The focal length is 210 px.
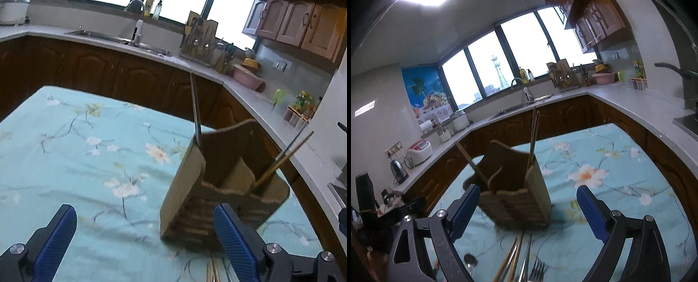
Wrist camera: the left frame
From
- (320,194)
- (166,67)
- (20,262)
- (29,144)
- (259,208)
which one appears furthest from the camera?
(166,67)

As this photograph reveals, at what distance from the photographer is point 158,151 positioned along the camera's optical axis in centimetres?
49.6

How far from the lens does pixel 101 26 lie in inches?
63.58

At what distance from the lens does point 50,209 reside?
0.26 m

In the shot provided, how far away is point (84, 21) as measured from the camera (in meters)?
1.56

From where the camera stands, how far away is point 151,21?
1.68 m

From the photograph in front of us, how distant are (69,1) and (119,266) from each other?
2053mm

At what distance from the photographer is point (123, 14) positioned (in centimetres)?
160.0

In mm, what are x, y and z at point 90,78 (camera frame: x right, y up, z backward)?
(-563, 437, -1337)

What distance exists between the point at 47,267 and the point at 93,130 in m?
0.43

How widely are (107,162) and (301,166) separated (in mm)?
661

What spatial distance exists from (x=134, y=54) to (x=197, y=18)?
0.84 m

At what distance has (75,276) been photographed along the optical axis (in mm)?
194

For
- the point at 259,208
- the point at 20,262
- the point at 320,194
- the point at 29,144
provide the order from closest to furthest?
the point at 20,262 < the point at 259,208 < the point at 29,144 < the point at 320,194

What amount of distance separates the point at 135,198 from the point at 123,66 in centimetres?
118.5

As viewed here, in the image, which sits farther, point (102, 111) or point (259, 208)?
point (102, 111)

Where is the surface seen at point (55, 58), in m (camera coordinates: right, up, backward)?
(-0.786, 0.576, -1.210)

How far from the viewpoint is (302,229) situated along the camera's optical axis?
0.43 meters

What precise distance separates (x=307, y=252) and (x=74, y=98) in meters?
0.73

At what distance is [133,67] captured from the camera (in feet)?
4.41

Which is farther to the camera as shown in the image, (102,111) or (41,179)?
(102,111)

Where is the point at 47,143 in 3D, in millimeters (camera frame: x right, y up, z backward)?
(-248, -4, -368)

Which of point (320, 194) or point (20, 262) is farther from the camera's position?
point (320, 194)
